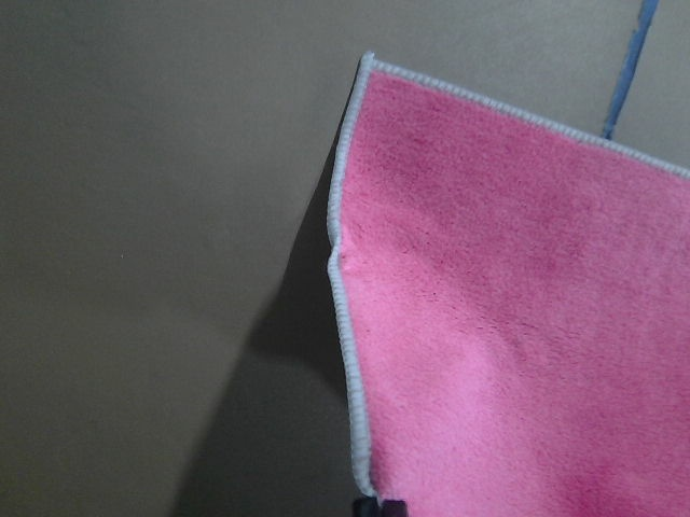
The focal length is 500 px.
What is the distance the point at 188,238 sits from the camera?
245mm

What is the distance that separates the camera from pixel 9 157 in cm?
23.2

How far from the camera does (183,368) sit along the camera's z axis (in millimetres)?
246

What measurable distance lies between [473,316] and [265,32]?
0.177m

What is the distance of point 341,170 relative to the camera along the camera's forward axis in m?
0.250

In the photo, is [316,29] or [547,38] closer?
[316,29]

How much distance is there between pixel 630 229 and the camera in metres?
0.281

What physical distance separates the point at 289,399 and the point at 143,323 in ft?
0.264

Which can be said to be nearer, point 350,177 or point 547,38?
point 350,177

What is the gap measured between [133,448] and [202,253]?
10.0cm

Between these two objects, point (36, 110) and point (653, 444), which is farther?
point (653, 444)

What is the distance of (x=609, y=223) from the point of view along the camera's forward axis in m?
0.279

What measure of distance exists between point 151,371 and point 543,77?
0.257 meters

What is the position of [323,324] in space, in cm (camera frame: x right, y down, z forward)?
(-1.1, 3.2, 25.6)

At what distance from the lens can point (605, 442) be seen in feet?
0.849

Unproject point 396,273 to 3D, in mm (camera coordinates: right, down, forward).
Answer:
(25, 6, 250)

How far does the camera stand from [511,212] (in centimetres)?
26.8

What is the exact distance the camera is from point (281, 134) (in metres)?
0.252

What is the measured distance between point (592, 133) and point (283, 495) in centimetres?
25.7

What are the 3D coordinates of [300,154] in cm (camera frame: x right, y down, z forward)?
(-2.3, -5.4, 25.4)

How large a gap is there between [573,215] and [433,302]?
0.095 m
